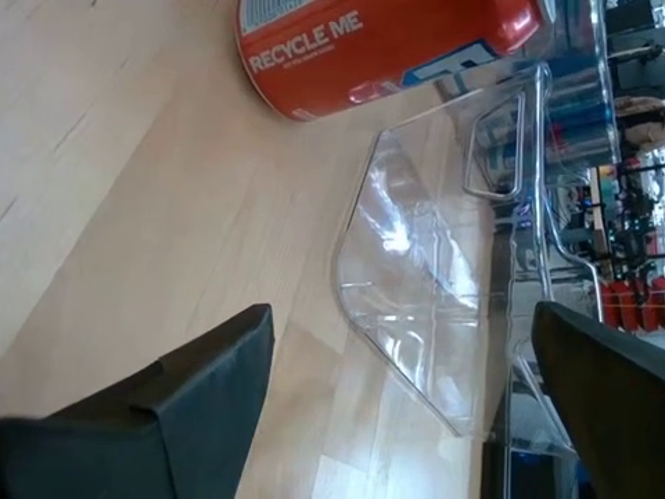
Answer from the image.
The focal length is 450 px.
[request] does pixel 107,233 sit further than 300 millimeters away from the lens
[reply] no
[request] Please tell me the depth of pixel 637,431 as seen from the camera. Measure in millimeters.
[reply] 70 millimeters
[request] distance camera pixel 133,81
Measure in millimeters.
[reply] 157 millimeters
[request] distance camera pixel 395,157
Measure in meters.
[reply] 0.319 meters
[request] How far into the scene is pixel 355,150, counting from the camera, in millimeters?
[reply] 275 millimeters
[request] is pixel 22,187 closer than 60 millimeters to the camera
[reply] no
